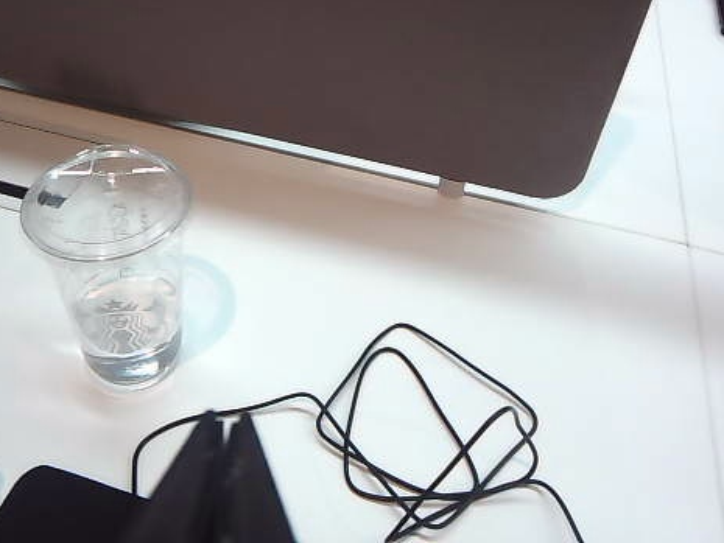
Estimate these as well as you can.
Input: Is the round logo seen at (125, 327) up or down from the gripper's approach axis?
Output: Go down.
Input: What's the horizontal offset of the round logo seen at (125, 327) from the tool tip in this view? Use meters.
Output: I'd say 0.100 meters left.
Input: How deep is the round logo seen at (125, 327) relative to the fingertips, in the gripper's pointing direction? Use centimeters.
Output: Around 25.1 centimeters to go.
